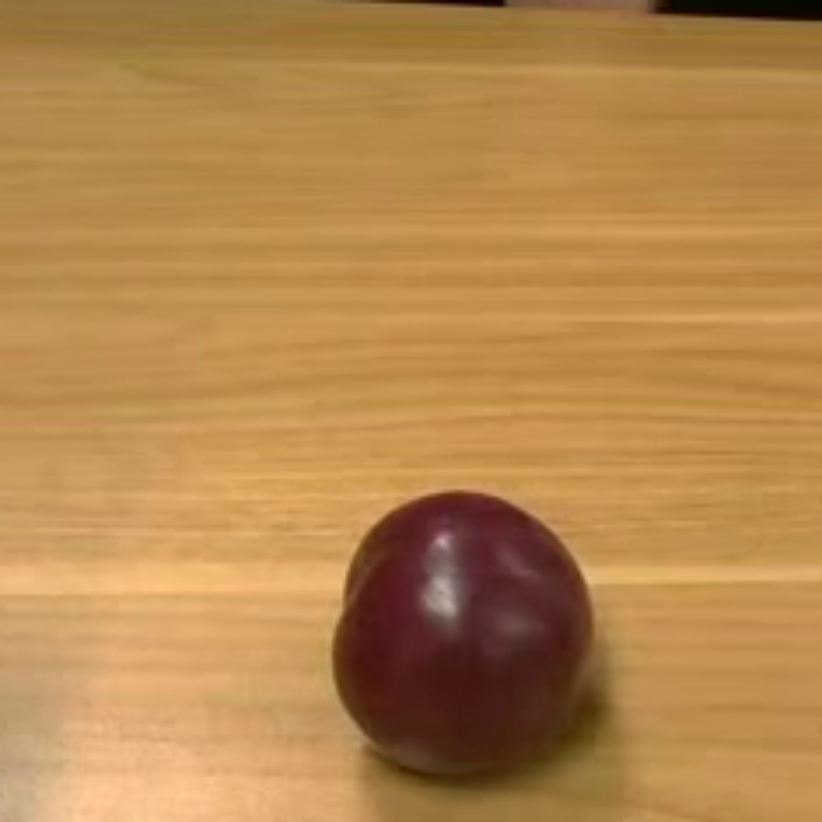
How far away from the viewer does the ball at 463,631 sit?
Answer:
Roughly 25.0 centimeters
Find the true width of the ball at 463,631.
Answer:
Roughly 4.9 centimeters
